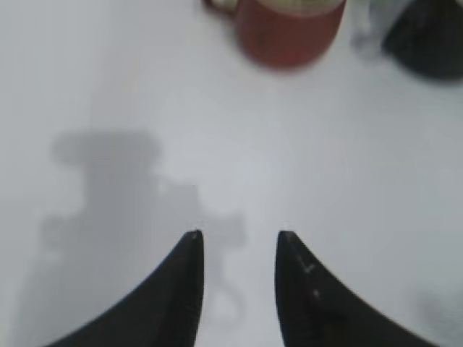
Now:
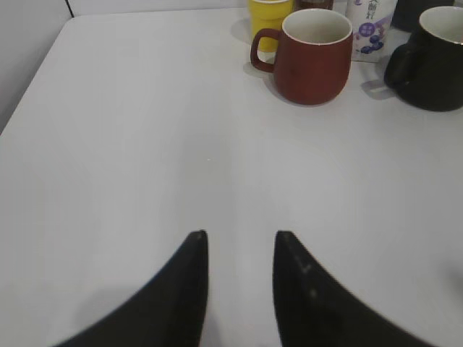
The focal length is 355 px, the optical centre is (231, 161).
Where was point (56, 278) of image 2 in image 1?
out of view
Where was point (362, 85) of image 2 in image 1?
[351, 38]
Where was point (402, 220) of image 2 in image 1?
[383, 247]
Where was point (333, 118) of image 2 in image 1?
[311, 92]
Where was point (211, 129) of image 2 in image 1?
[154, 112]
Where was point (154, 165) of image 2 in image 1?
[79, 172]
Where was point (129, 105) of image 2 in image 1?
[36, 69]
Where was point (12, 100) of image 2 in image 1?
out of view
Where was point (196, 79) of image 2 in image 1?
[129, 22]
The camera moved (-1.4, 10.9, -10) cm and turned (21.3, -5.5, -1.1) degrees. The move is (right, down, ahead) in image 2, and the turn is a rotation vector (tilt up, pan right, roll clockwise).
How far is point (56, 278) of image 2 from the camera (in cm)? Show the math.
In image 1: out of view, so can't triangulate
Depth ≈ 29.9 cm
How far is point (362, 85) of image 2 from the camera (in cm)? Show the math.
In image 1: (351, 38)
Lens distortion: small
Corrected for the turn = (351, 38) rotated by (-21.3, 5.5, 1.1) degrees = (384, 175)
Disparity in y = 175 - 85 = 90 px
Pixels from centre = 175 - 161 = 14 px
Depth = (focal length × move down - pixels from centre × move ahead) / disparity = (355 × 10.9 - 14 × (-10)) / 90 = (3869.5 - (-140)) / 90 = 4009.5 / 90 = 44.5 cm
